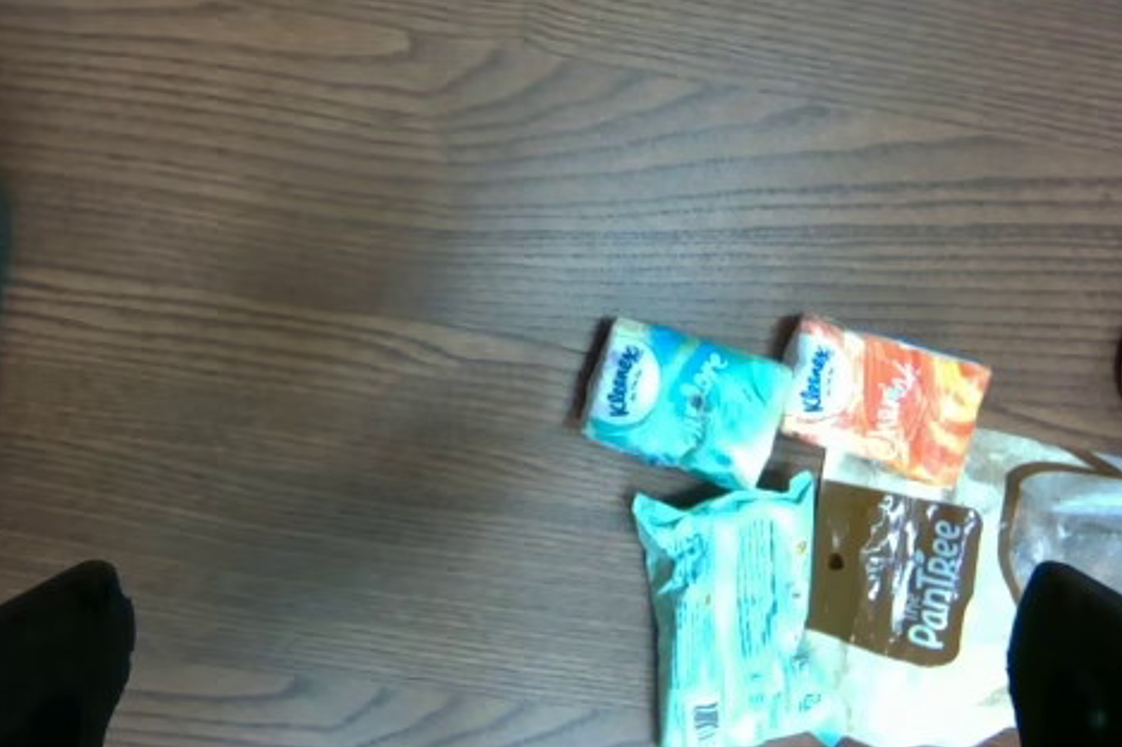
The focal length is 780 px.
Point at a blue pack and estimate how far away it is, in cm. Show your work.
Pixel: (690, 398)
Edges: (589, 369), (775, 432)
Size in pixels = sqrt((775 - 589)^2 + (432 - 369)^2) = 196 px
True size: about 7.9 cm
Depth = focal length * true size / size in pixels = 780 * 7.9 / 196 = 31.4 cm
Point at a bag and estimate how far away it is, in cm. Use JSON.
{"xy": [907, 575], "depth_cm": 33.4}
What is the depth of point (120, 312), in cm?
32.9
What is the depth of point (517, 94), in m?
0.336
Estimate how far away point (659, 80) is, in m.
0.339
